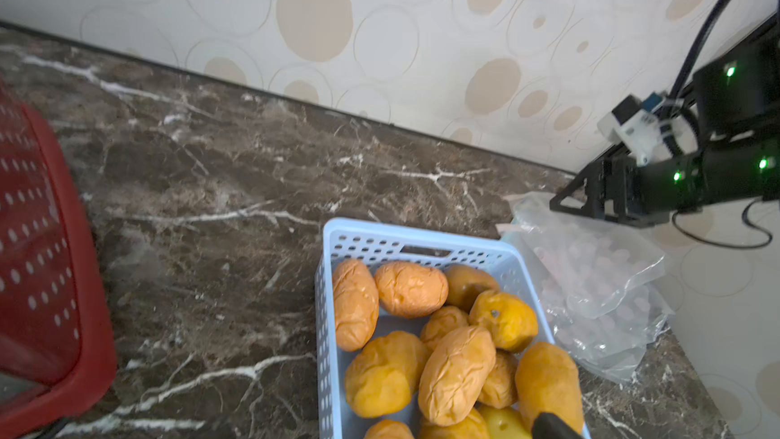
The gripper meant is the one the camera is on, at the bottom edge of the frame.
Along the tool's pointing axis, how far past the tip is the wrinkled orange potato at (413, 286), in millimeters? About 213mm along the axis.
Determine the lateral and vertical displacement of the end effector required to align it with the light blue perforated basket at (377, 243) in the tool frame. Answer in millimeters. The gripper should go 7mm left and 42mm down.
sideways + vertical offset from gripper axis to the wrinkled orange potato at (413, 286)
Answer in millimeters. Go 31mm right and 83mm down.
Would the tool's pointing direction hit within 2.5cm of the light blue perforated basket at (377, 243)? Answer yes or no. no
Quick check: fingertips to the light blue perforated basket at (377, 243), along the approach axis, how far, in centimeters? Close to 22.7cm.
